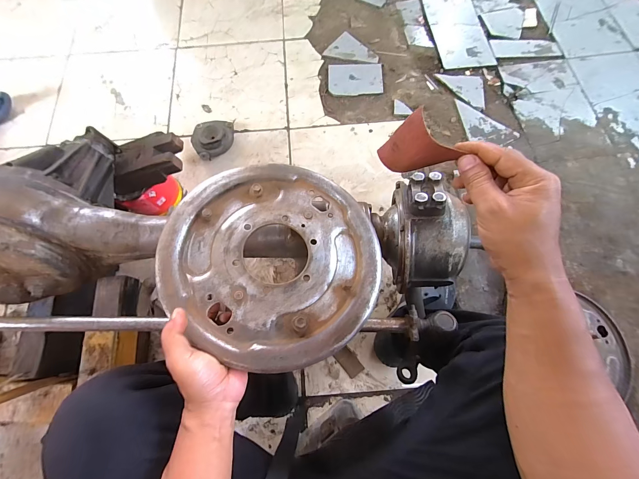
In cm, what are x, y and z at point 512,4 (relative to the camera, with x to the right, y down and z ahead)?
(72.9, -88.6, 107.7)

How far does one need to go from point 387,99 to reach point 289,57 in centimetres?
39.2

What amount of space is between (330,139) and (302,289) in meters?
0.667

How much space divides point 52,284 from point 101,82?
0.857 m

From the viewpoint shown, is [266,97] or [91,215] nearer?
[91,215]

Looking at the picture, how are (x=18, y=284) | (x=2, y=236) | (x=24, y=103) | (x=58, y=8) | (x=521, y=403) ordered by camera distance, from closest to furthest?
(x=521, y=403) → (x=2, y=236) → (x=18, y=284) → (x=24, y=103) → (x=58, y=8)

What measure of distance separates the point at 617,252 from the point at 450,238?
71.1cm

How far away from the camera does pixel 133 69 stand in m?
1.032

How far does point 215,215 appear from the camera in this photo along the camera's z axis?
1.377 feet

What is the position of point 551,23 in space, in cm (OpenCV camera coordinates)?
(84.6, -79.0, 104.3)

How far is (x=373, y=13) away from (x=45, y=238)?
1.256 metres

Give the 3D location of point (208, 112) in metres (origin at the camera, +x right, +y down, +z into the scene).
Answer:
(-0.376, -0.430, 0.966)

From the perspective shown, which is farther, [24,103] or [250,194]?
[24,103]

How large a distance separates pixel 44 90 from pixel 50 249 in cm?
91.8

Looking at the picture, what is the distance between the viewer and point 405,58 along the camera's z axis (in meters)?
1.029

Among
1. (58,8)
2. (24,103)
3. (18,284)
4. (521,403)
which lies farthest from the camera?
(58,8)

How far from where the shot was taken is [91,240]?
473 mm

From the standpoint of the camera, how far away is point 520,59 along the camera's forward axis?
983 millimetres

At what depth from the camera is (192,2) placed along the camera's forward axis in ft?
3.682

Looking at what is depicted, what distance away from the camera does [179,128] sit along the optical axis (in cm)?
94.7

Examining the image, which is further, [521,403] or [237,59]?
[237,59]

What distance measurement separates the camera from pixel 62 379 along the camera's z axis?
589mm

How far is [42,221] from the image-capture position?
44.7 cm
